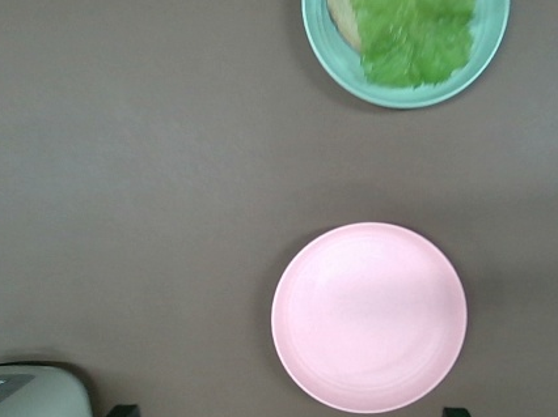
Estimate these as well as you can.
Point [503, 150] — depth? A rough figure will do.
I'd estimate 51 centimetres.

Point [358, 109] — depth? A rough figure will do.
I'd estimate 52 centimetres.

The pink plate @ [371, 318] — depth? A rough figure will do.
I'd estimate 52 centimetres.

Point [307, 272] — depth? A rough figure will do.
I'd estimate 52 centimetres.

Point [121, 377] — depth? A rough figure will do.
I'd estimate 55 centimetres.

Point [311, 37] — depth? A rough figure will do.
I'd estimate 50 centimetres.

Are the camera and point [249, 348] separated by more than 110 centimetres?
No

